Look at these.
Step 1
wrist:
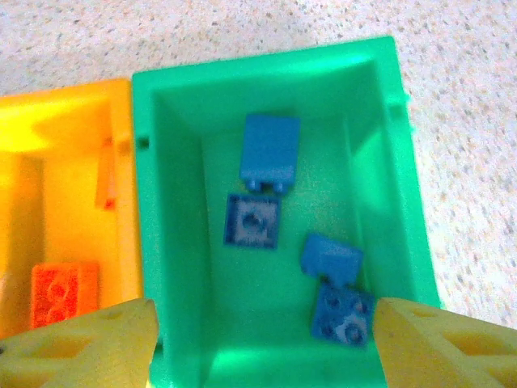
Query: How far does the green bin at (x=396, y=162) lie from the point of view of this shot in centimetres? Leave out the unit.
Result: 13.1
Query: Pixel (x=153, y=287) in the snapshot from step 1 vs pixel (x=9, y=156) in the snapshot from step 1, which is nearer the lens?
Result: pixel (x=153, y=287) in the snapshot from step 1
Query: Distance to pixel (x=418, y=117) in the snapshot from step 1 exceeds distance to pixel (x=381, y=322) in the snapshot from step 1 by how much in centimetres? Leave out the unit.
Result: 12.0
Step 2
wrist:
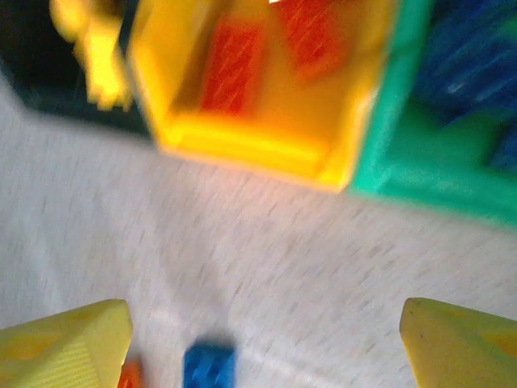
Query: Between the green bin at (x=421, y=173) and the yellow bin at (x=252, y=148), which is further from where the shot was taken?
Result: yellow bin
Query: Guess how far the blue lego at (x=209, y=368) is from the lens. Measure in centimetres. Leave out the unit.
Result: 20.7
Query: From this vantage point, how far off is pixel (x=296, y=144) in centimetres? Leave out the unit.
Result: 17.1
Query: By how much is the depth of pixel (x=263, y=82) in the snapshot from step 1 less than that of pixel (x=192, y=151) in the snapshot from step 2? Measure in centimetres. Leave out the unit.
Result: 4.9
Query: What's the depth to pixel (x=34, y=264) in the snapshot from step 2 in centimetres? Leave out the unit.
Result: 26.8
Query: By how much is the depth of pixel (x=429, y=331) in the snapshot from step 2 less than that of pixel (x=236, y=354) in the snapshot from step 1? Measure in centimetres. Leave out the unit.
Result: 12.0
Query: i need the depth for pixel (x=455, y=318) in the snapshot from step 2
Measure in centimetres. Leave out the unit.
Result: 7.4
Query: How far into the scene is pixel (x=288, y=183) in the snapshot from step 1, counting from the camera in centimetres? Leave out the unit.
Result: 17.9
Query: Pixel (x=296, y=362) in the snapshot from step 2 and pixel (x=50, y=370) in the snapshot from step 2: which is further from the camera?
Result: pixel (x=296, y=362) in the snapshot from step 2
